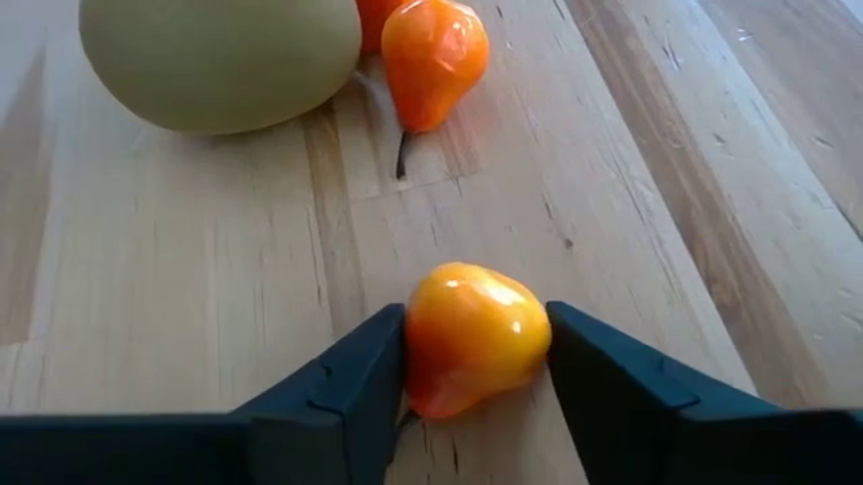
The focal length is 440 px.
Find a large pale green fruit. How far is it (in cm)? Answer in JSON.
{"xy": [217, 55], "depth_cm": 10.8}
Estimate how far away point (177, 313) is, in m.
0.12
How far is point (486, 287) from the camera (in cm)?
8.9
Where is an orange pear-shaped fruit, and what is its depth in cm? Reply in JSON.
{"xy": [475, 338], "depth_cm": 8.5}
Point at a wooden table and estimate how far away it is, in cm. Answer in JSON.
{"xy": [177, 310], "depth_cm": 12.1}
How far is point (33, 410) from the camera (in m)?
0.11
